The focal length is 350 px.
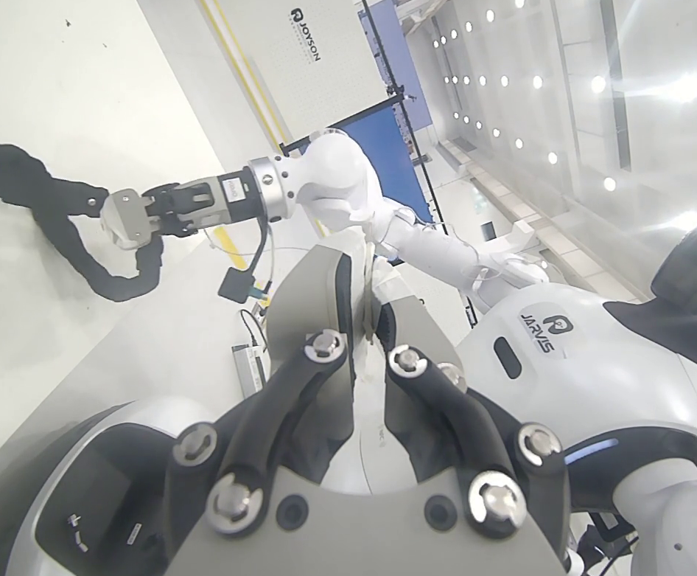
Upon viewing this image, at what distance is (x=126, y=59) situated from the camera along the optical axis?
2.051 feet

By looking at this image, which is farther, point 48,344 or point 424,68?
point 424,68

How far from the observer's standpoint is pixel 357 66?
278.6cm

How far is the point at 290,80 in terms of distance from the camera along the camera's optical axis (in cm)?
291.6

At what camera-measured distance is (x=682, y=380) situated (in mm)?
369

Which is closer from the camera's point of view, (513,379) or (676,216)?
(513,379)

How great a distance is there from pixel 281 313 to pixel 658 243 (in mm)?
6123

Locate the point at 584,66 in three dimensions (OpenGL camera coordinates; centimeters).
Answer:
(335.3, 314.0, -448.4)

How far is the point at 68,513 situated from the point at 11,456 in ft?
0.947

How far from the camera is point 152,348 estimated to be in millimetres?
1264

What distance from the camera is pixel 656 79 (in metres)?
3.628

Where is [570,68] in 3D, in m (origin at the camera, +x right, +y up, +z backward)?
(3.295, 3.259, -4.718)

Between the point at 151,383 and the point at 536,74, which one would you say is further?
the point at 536,74

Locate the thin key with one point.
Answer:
[373,311]

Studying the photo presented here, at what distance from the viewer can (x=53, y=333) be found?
0.391 meters

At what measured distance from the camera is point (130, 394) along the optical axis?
112.8cm

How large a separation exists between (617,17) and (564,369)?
224.66 inches

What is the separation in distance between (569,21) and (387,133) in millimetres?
3899
